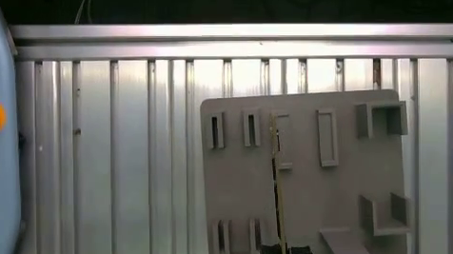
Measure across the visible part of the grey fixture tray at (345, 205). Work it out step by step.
True span ≈ 20.5 cm
Edge pixels: (206, 202), (403, 192)
Span in the image = sqrt((403 - 206)^2 + (202 - 192)^2) = 197 px
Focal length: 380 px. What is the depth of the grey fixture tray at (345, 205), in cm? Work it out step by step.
Depth = focal length * true span / span in the image = 380 * 20.5 / 197 = 39.5 cm
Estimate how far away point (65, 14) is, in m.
1.210
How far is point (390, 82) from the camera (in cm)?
40.2
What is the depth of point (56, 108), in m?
0.397
